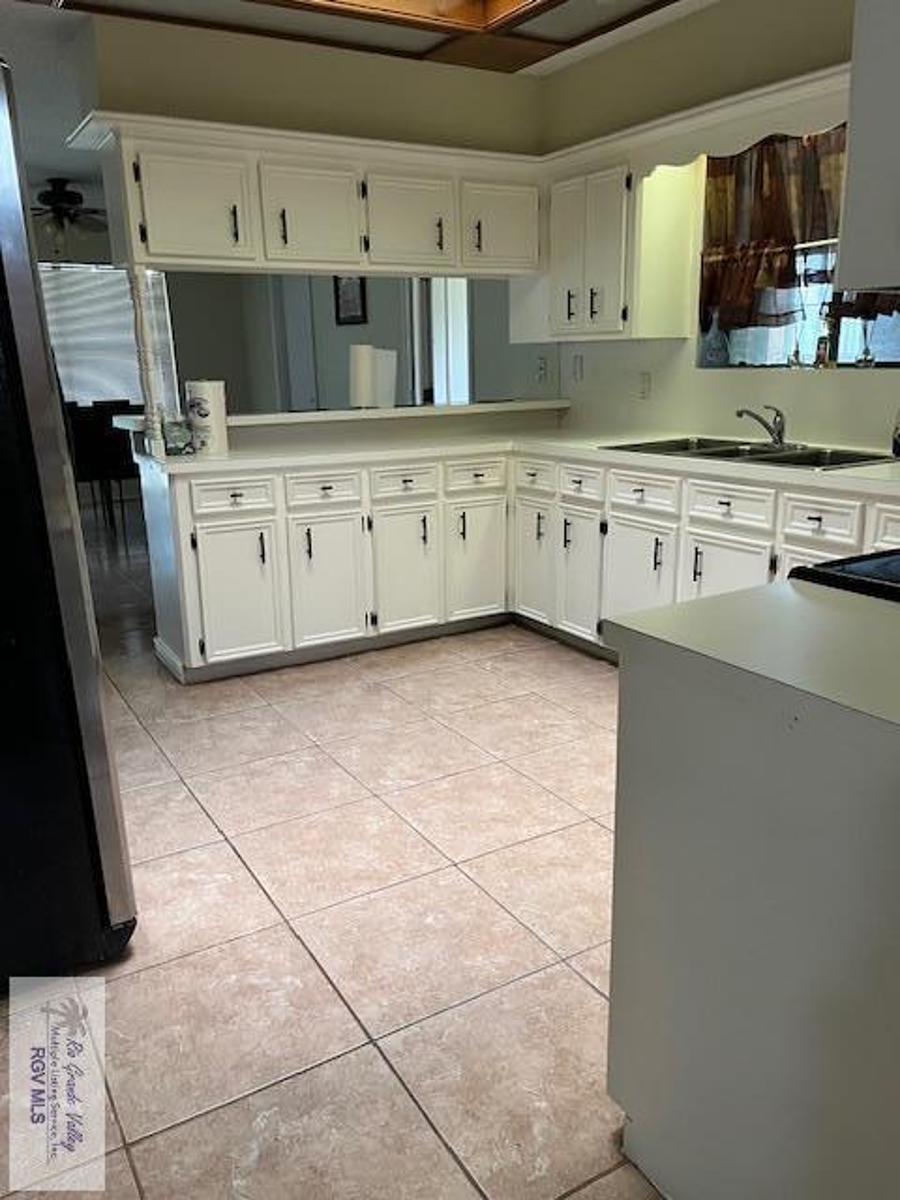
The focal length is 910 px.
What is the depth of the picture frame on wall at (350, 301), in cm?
432.4
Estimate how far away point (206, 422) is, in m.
3.79
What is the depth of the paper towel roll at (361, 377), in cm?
430.9
